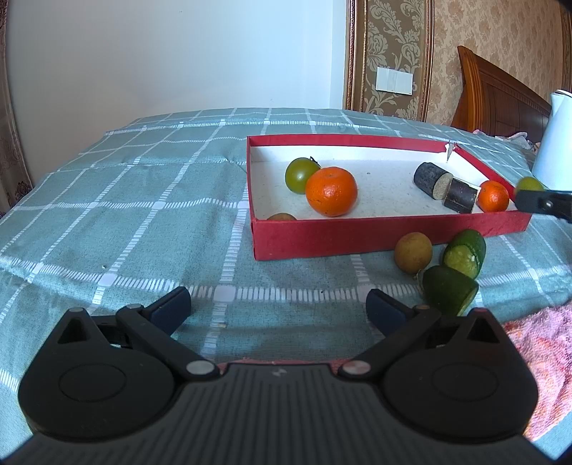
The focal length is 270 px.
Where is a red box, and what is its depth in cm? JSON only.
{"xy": [390, 209], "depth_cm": 23.9}
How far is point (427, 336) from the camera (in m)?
0.077
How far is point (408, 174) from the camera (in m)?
0.308
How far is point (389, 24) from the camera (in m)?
0.678
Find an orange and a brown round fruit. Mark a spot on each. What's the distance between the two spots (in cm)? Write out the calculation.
Orange: pixel (332, 187), depth ≈ 20.5 cm
Brown round fruit: pixel (282, 218), depth ≈ 18.0 cm
Offset across the image ≈ 4.7 cm
Depth offset = 20.5 - 18.0 = 2.5 cm
Distance = √(offset across the image² + depth offset²) = √(4.7² + 2.5²) = 5.3 cm
